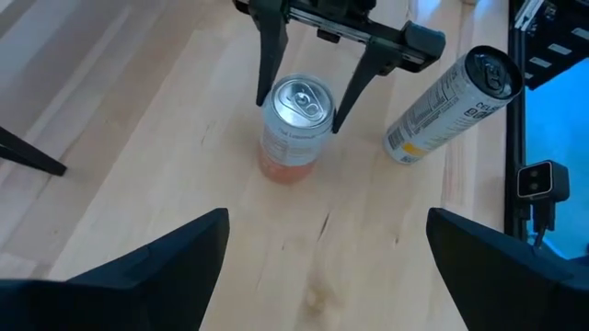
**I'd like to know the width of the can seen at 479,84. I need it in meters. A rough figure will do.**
Roughly 0.05 meters.

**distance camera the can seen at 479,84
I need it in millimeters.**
246 millimeters.

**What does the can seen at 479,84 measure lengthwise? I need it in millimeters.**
I'd put the can seen at 479,84 at 156 millimeters.

